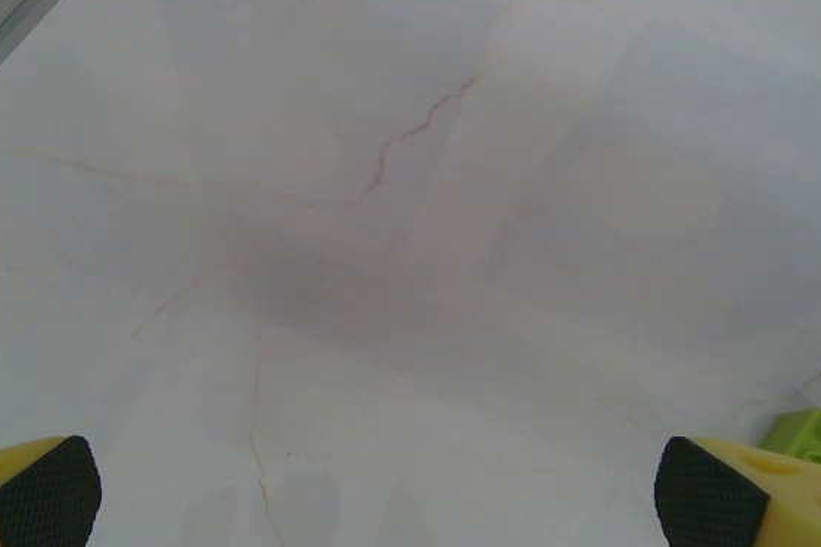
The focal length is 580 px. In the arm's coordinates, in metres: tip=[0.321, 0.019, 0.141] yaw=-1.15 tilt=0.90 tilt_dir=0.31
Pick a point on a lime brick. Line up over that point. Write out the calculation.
Lime brick: at (801, 432)
Going straight down, the gripper lands at: (328, 498)
Gap right in the picture ≈ 0.178 m
Gap up in the picture ≈ 0.021 m
Picture right, in the arm's axes = (cos(yaw), sin(yaw)) = (cos(-1.15), sin(-1.15)) = (0.408, -0.913)
Picture up, in the arm's axes = (-sin(yaw), cos(yaw)) = (0.913, 0.408)
Move = gap right × picture right + gap up × picture up = 0.178 × (0.408, -0.913) + 0.021 × (0.913, 0.408) = (0.092, -0.154) m
New position = tip + move = (0.321, 0.019) + (0.092, -0.154) = (0.413, -0.135) m
Distance to move = √(0.092² + (-0.154)²) = 0.179 m
Lined up before moving (within 0.02 m)? 0.179 ≥ 0.02, so no
